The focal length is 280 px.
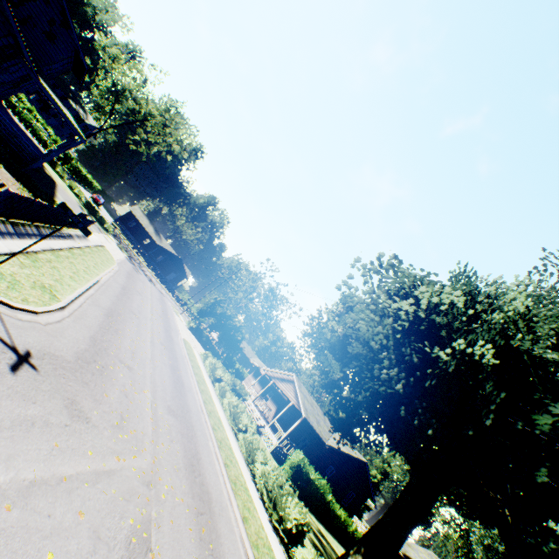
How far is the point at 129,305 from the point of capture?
18141mm

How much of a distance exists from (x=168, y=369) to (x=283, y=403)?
25110 mm

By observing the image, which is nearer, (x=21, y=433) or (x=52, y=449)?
(x=21, y=433)

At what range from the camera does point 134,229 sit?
6581 centimetres

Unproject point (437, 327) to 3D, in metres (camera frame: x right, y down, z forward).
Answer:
(6.97, 2.14, 12.36)

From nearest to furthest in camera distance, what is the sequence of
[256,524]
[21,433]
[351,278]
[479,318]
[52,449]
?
1. [21,433]
2. [52,449]
3. [256,524]
4. [479,318]
5. [351,278]

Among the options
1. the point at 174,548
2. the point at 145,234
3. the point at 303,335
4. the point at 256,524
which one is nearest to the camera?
the point at 174,548

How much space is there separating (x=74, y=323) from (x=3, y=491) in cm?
648

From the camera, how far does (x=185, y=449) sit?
992cm

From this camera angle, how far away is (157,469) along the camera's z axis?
741cm

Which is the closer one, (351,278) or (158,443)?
(158,443)

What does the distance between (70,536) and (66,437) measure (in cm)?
182

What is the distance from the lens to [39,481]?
4.29 m

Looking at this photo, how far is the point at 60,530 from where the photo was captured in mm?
4051

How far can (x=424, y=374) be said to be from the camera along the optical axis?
11.7 meters

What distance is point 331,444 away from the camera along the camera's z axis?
28.3 meters

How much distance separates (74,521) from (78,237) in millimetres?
18582

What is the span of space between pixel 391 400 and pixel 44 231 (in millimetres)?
19337

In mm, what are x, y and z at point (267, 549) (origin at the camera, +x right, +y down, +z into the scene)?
(-411, 9423, 9742)

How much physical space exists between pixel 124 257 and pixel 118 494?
32.4 m

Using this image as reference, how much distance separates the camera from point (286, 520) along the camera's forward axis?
11922mm

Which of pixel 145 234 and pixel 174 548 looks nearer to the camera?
pixel 174 548

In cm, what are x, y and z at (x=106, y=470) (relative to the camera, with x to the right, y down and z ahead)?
(-354, 392, 573)
